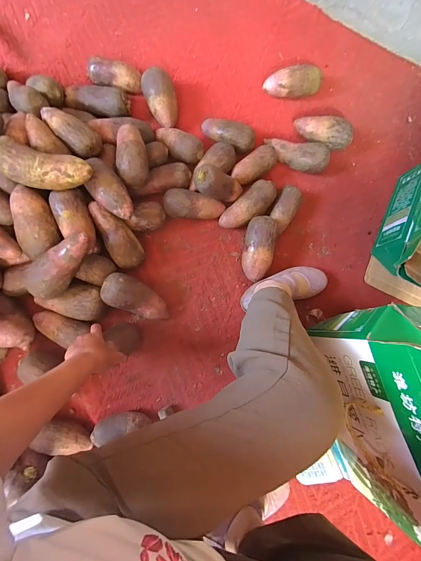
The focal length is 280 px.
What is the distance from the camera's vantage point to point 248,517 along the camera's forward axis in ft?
1.824

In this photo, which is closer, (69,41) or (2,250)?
(2,250)

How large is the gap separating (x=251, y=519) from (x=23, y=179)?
807mm

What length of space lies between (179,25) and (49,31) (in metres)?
0.362

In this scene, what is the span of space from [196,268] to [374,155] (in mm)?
638

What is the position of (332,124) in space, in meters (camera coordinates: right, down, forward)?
(0.324, -0.414, 0.745)

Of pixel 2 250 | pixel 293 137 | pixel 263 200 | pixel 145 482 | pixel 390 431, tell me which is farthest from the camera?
pixel 293 137

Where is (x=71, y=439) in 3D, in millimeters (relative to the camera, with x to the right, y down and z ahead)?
(-304, 347, 612)

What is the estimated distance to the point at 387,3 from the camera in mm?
763

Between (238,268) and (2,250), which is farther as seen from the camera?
(238,268)

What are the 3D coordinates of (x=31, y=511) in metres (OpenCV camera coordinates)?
(-0.198, 0.255, 0.309)

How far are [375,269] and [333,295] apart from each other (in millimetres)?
145

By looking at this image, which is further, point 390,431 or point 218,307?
point 218,307

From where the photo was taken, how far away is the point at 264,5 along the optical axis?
2.761ft

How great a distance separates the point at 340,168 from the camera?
2.713ft

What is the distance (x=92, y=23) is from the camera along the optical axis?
2.576ft

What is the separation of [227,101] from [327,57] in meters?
0.344

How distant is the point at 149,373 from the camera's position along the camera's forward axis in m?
0.702

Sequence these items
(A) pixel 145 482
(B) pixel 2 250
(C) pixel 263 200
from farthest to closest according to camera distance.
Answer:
(C) pixel 263 200 > (B) pixel 2 250 > (A) pixel 145 482

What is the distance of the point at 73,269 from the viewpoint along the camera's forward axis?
592 mm

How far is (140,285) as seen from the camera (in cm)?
64.5

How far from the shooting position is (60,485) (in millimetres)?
318

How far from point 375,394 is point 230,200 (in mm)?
531
